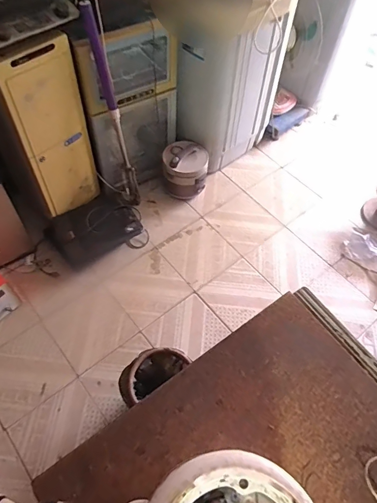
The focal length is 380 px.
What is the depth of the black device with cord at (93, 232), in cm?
167.5
